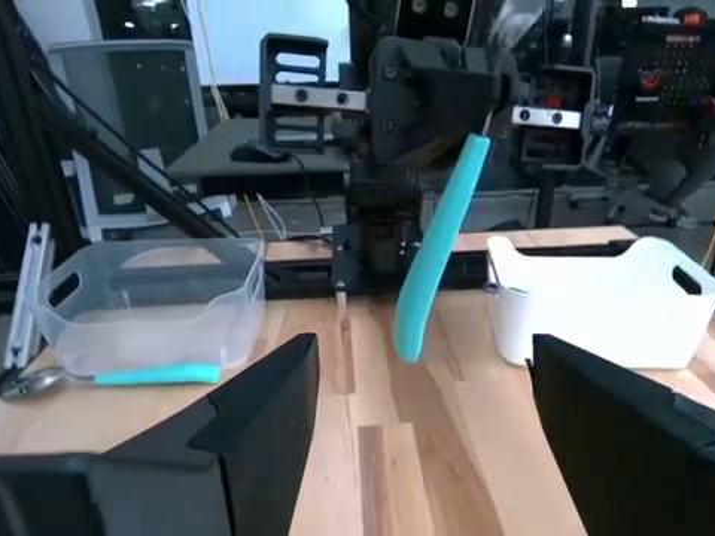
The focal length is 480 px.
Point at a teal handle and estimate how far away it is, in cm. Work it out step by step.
Pixel: (434, 246)
Edges: (399, 358), (472, 134)
Apparent size = sqrt((472 - 399)^2 + (358 - 134)^2) = 236 px
Real size: about 10.6 cm
Depth = focal length * real size / apparent size = 480 * 10.6 / 236 = 21.6 cm
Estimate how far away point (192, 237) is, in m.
0.56
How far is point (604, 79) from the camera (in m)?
2.12
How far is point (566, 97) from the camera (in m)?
0.28
